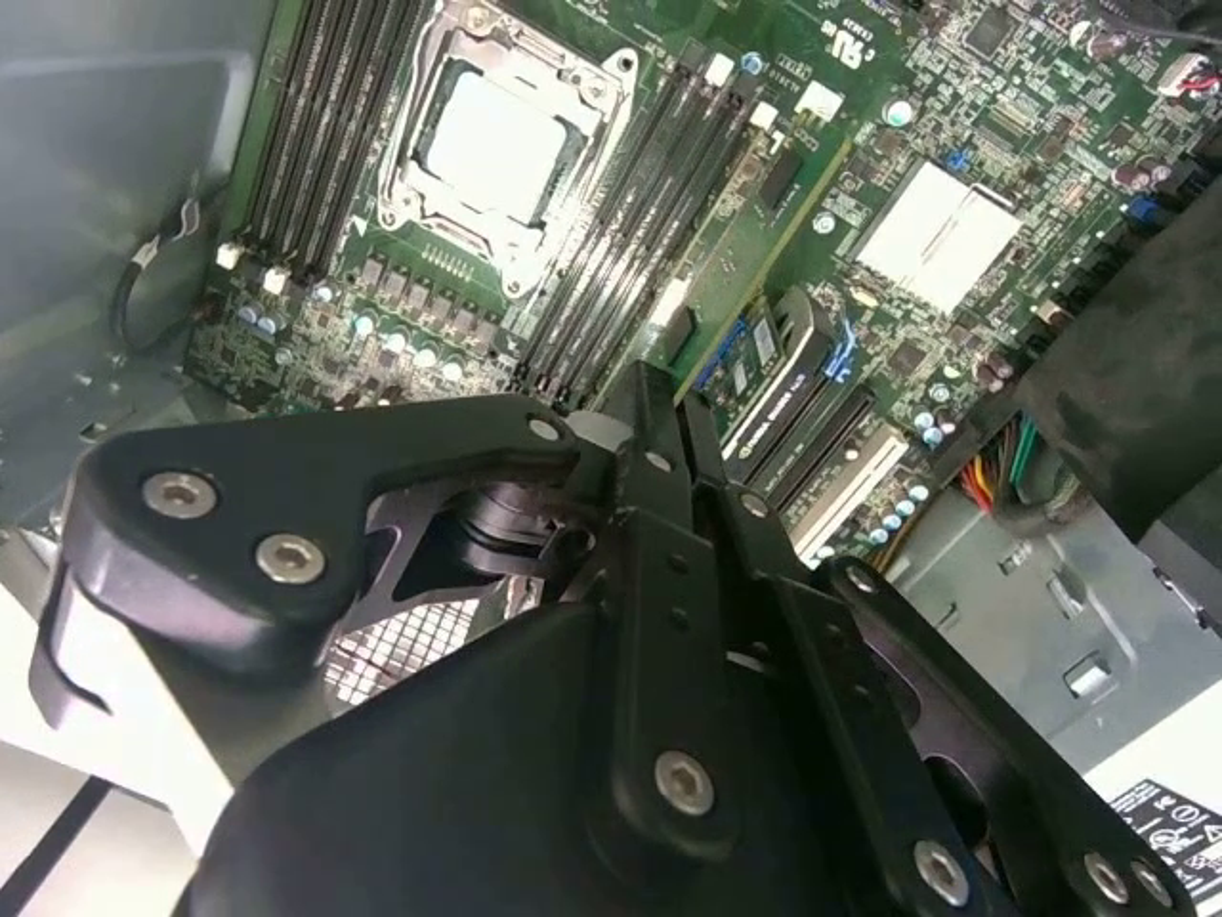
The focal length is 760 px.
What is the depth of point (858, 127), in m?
0.268
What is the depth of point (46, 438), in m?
0.249
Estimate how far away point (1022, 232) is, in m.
0.280
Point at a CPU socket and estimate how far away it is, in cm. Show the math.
Pixel: (510, 123)
Edges: (397, 119), (596, 181)
Size in pixels = √((596 − 397)² + (181 − 119)²) = 208 px
True size ≈ 7.7 cm
Depth = focal length × true size ÷ size in pixels = 760 × 7.7 ÷ 208 = 28.1 cm
